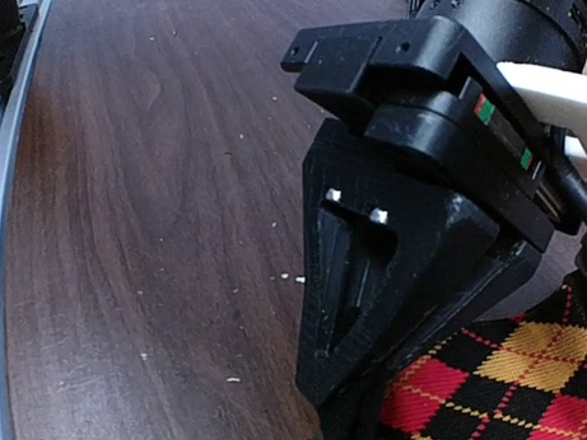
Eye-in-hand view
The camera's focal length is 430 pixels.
1. From where this photo was taken, how far away is pixel (x=578, y=33) (millimetres)?
99 mm
2. Pixel (x=487, y=0) — depth (millimetres)?
101 mm
3. Estimate the distance from the camera to pixel (x=152, y=129). Report lengths in millimetres.
241 mm
4. Quick one: pixel (x=150, y=125) nearer the lens than pixel (x=400, y=391)? Return a boolean.
false
5. Next, the distance between pixel (x=578, y=33) and pixel (x=152, y=129). Report lengths in millimetres.
218 mm
